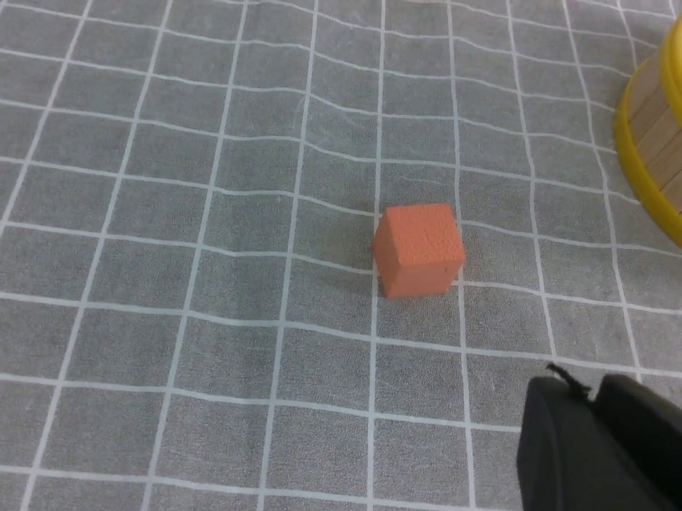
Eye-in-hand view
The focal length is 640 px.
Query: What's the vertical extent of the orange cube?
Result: 34 millimetres
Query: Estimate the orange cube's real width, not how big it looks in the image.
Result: 48 millimetres
